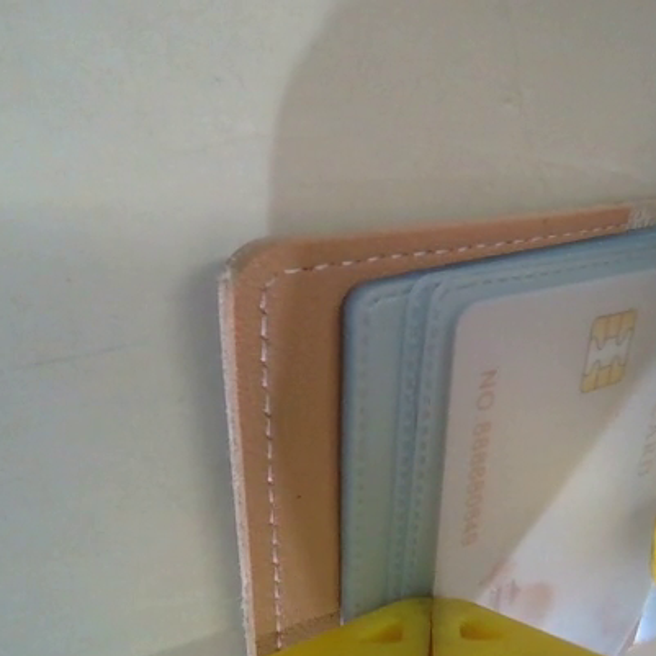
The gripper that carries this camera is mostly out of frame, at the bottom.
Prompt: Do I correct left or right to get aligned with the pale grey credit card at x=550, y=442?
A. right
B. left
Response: A

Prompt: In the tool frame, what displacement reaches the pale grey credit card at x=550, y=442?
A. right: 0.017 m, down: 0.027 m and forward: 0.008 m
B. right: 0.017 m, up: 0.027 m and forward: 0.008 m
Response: B

